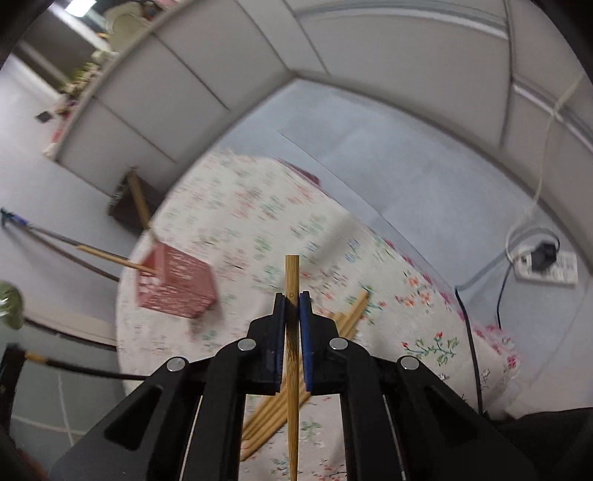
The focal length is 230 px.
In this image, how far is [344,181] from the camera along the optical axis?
61.9 centimetres

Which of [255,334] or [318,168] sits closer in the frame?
[255,334]

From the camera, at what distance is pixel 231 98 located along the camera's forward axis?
0.99m

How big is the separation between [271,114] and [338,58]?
1.525 feet

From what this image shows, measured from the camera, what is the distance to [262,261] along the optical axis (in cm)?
30.0

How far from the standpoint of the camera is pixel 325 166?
67.6 cm

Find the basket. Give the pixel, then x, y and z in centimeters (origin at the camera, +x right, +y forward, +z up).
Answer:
(174, 285), at (-14.6, 25.2, -5.0)

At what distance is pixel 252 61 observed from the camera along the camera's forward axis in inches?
34.53

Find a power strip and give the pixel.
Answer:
[566,270]

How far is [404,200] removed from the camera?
1.668 feet

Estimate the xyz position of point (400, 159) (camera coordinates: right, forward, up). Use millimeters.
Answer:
(302, 555, 237)

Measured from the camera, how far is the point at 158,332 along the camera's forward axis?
0.35m

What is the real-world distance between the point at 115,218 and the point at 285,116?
3.267 ft

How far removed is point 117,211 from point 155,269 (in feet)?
2.80

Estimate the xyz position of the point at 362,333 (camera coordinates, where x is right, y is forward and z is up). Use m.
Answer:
(0.069, 0.206, -0.088)

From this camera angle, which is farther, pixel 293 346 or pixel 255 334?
pixel 293 346

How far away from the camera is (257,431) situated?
20.3 cm

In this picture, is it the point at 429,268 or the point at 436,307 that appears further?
the point at 429,268

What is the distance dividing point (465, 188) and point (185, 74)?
1.21 metres
